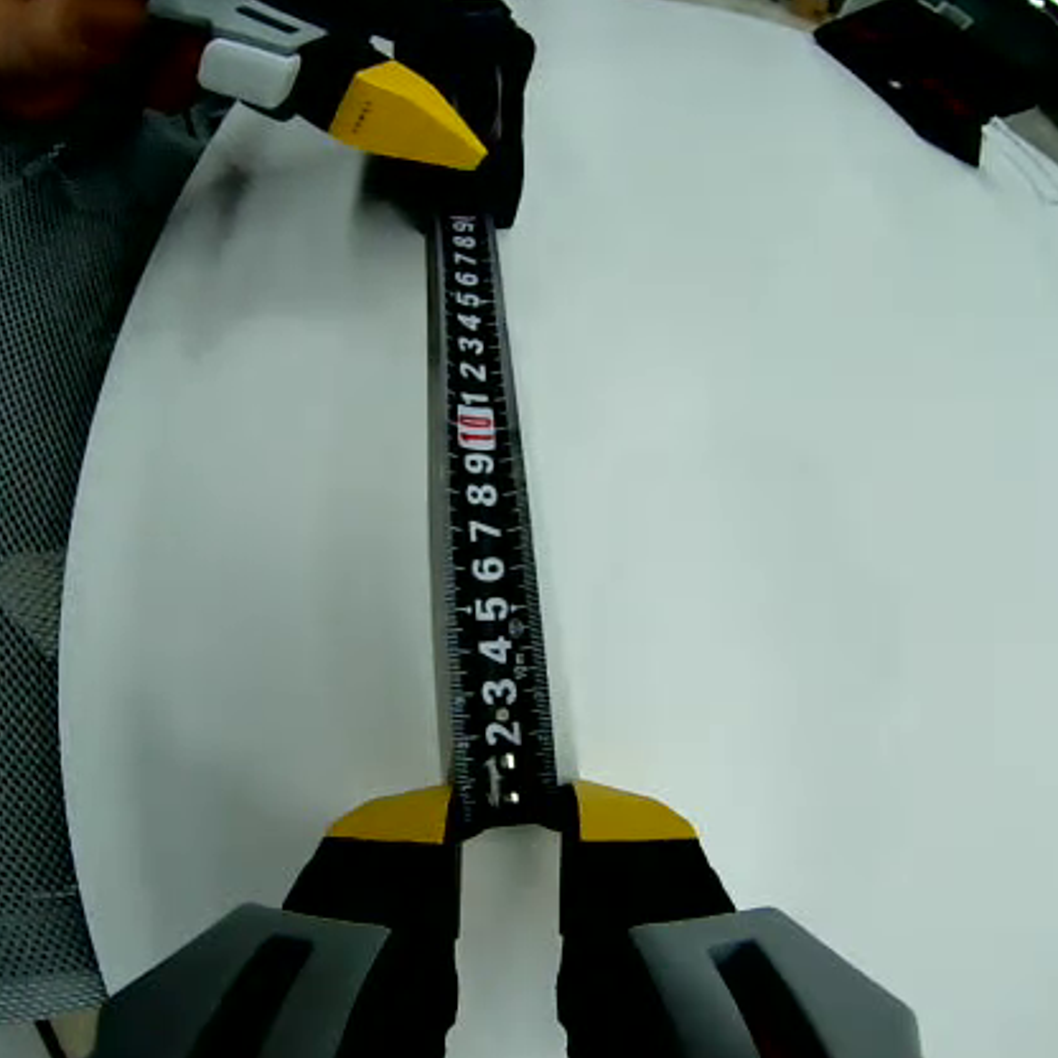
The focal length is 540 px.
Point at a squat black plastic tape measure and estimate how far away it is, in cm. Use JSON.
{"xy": [502, 759], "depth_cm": 10.8}
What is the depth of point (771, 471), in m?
0.156
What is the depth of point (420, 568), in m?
0.146
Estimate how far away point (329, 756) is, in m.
0.129
